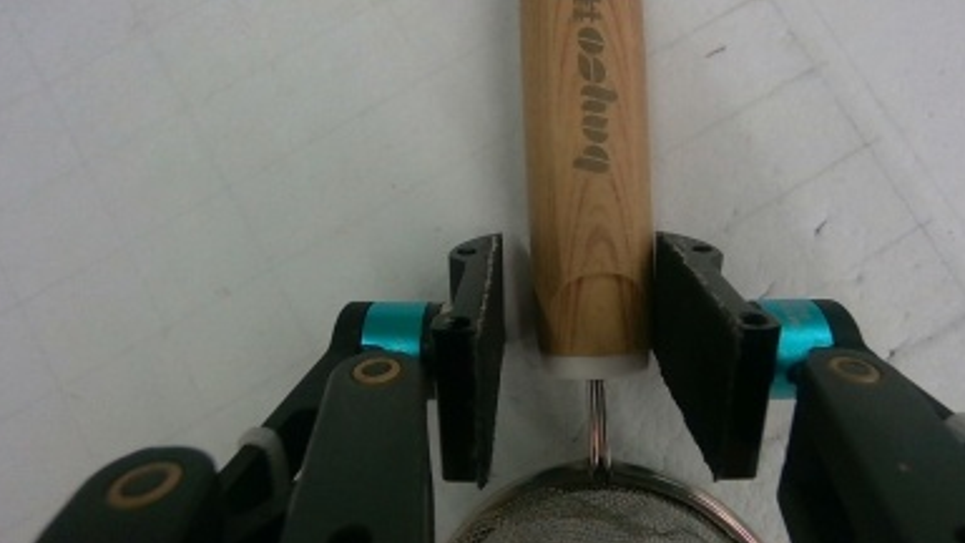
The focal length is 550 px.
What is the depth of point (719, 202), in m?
0.113
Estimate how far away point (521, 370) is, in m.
0.110
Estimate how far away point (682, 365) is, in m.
0.080
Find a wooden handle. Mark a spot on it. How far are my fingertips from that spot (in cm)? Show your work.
Where the fingertips would meet: pixel (565, 290), depth ≈ 11.2 cm
Wooden handle: pixel (589, 134), depth ≈ 8.6 cm
Forward = object depth - fingertip depth = 8.6 - 11.2 = -2.6 cm
Right of the fingertips ≈ 0.2 cm
Down from the fingertips ≈ -2.6 cm
Straight-line distance = sqrt(forward^2 + right^2 + down^2) = sqrt((-2.6)^2 + 0.2^2 + (-2.6)^2) = 3.7 cm
